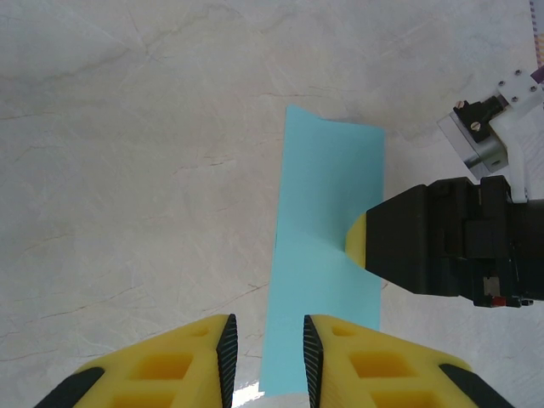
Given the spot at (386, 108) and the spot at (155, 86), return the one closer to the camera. The spot at (155, 86).
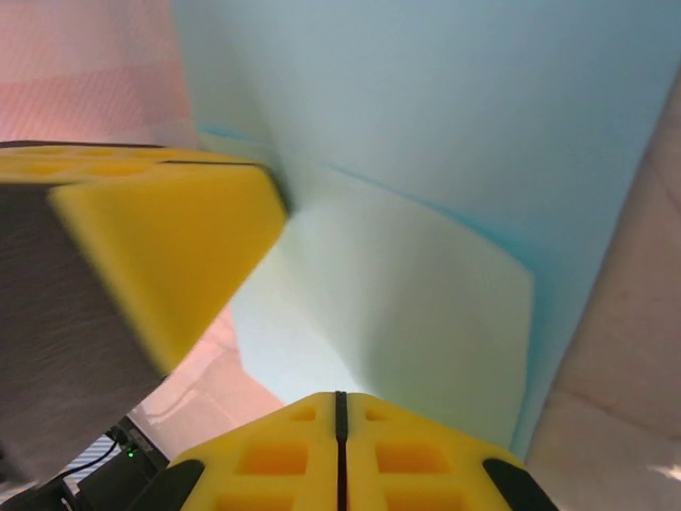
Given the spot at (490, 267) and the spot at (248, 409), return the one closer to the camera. The spot at (490, 267).
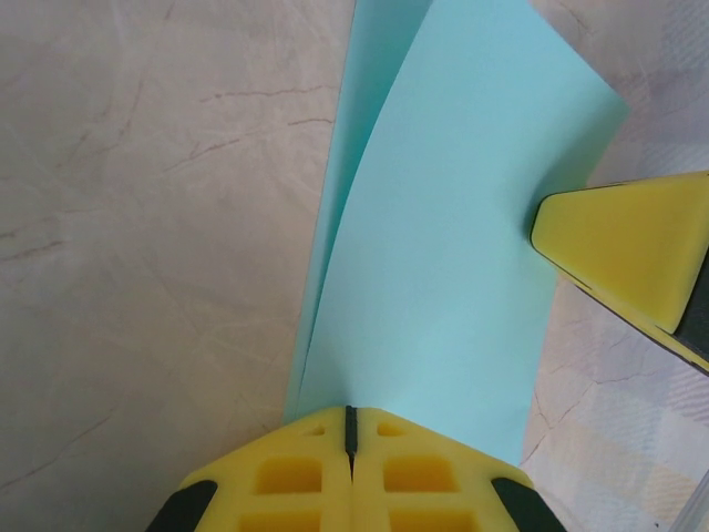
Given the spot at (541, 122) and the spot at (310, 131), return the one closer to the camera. The spot at (310, 131).
